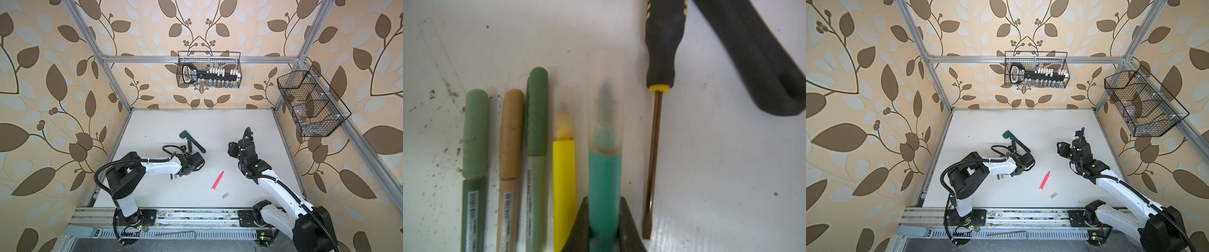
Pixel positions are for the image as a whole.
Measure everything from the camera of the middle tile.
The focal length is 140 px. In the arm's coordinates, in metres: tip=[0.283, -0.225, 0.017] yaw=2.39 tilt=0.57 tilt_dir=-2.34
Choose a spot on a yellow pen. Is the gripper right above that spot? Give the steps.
Yellow pen: pixel (563, 174)
Where the gripper would land: (603, 207)
Gap right in the picture ~ -0.025 m
Gap up in the picture ~ 0.021 m
Picture right, in the arm's axes = (cos(yaw), sin(yaw)) = (cos(2.39), sin(2.39)) = (-0.731, 0.683)
Picture up, in the arm's axes = (-sin(yaw), cos(yaw)) = (-0.683, -0.731)
Move = gap right * picture right + gap up * picture up = -0.025 * (-0.731, 0.683) + 0.021 * (-0.683, -0.731) = (0.004, -0.032) m
Target = tip + move = (0.283, -0.225) + (0.004, -0.032) = (0.287, -0.257) m
Length of the move = sqrt(0.004**2 + (-0.032)**2) = 0.032 m
Lined up (within 0.02 m)? 0.032 >= 0.02, so no
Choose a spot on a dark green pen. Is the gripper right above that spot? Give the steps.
Dark green pen: pixel (473, 185)
Where the gripper would land: (603, 207)
Gap right in the picture ~ -0.088 m
Gap up in the picture ~ 0.014 m
Picture right, in the arm's axes = (cos(yaw), sin(yaw)) = (cos(2.39), sin(2.39)) = (-0.731, 0.683)
Picture up, in the arm's axes = (-sin(yaw), cos(yaw)) = (-0.683, -0.731)
Move = gap right * picture right + gap up * picture up = -0.088 * (-0.731, 0.683) + 0.014 * (-0.683, -0.731) = (0.055, -0.070) m
Target = tip + move = (0.283, -0.225) + (0.055, -0.070) = (0.338, -0.295) m
Length of the move = sqrt(0.055**2 + (-0.070)**2) = 0.089 m
Lined up (within 0.02 m)? 0.089 >= 0.02, so no
